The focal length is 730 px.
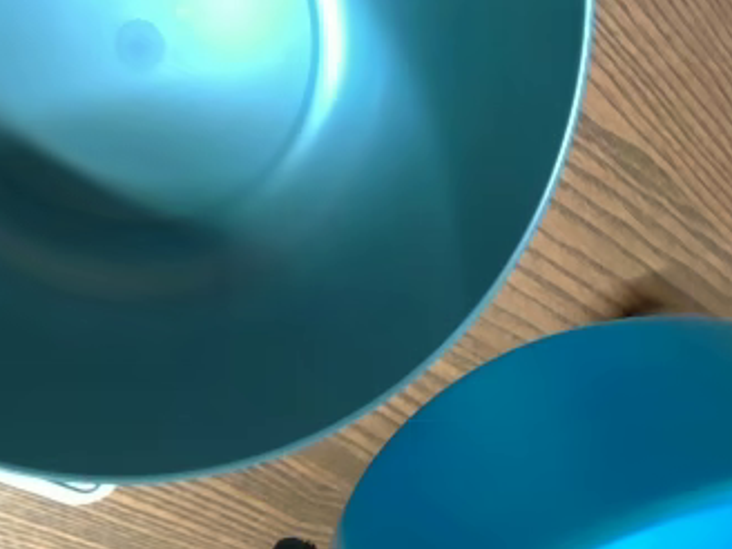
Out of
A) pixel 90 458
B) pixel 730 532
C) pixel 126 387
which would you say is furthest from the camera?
pixel 126 387

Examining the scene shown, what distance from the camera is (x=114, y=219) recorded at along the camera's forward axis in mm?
192

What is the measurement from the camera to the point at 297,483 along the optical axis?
0.298 metres

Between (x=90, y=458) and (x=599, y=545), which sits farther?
(x=90, y=458)

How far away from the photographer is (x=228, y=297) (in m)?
0.193

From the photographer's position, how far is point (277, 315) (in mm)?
188

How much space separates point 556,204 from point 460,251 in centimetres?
13.9

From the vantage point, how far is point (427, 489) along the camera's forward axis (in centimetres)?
7.7

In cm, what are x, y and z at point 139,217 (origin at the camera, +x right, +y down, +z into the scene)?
(-6.1, -1.5, 19.4)

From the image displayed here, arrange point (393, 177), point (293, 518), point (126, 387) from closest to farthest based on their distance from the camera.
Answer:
point (126, 387)
point (393, 177)
point (293, 518)

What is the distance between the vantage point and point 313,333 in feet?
0.597

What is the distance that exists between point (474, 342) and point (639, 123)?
0.112m

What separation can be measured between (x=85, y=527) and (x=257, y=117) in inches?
6.72

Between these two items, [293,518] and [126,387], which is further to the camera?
[293,518]

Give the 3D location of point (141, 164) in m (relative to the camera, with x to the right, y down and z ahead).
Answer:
(-0.059, -0.029, 0.191)

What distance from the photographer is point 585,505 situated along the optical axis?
63mm

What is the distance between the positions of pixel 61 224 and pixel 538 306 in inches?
8.08

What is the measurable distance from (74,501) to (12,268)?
0.109 metres

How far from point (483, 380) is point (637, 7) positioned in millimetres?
243

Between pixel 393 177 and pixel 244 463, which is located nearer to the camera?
pixel 244 463

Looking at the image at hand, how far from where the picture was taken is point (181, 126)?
19.2cm

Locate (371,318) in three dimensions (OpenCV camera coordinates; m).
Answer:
(0.001, 0.011, 0.180)

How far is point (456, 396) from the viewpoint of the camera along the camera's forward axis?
89 millimetres
